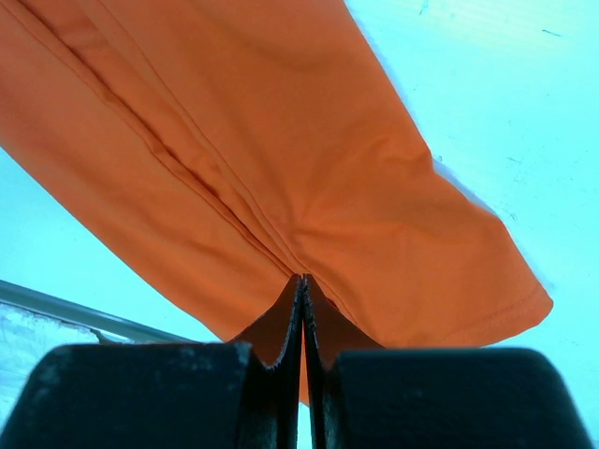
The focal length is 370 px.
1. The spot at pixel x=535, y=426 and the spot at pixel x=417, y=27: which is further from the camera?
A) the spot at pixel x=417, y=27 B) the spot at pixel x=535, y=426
A)
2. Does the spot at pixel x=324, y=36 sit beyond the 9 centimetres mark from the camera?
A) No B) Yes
B)
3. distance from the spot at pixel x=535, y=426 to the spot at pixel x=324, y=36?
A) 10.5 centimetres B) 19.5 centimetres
B)
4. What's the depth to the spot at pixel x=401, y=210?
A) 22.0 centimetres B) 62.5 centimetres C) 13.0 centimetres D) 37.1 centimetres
A)
